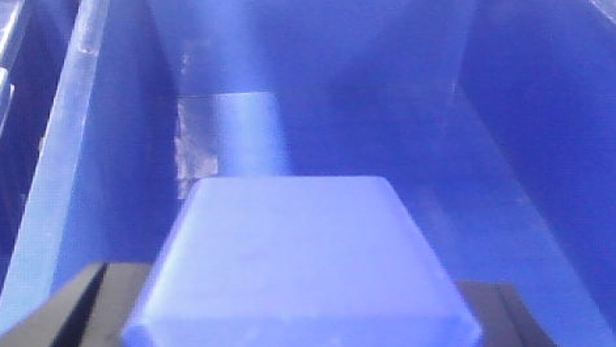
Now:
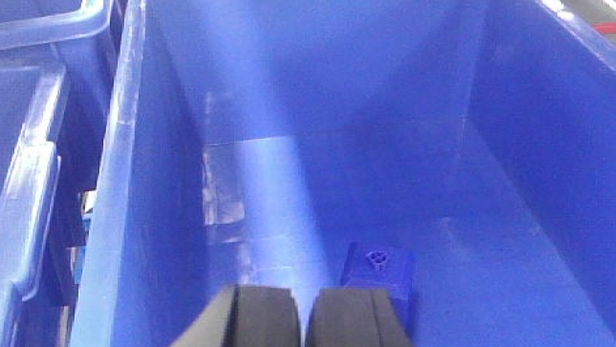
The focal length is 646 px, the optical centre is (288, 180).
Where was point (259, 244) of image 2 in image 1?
hidden
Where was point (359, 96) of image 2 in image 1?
[345, 52]
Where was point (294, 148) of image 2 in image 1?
[275, 105]
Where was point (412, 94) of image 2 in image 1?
[401, 54]
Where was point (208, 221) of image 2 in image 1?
[180, 175]
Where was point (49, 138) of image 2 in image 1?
[1, 64]
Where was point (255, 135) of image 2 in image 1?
[234, 89]
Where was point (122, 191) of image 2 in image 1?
[78, 123]
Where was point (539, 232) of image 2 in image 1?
[526, 202]
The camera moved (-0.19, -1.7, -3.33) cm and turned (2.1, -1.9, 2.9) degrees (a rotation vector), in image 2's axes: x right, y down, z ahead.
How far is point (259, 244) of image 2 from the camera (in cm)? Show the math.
Same point in image 1: hidden, so can't triangulate
Estimated depth ≈ 54.8 cm
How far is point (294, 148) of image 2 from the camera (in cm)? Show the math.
Same point in image 1: (275, 105)
Lens distortion: small
With the camera's turn undone = (275, 105) rotated by (-2.1, 1.9, -2.9) degrees = (293, 129)
Parallax in y = 129 − 148 = -19 px
Pixels from centre = 129 − 180 = -51 px
Depth = (focal length × move down − pixels from centre × move ahead) ÷ parallax = (646 × (-1.7) − (-51) × (-3.33)) ÷ (-19) = (-1098.2 − 169.83) ÷ (-19) = -1268.03 ÷ (-19) = 66.7 cm
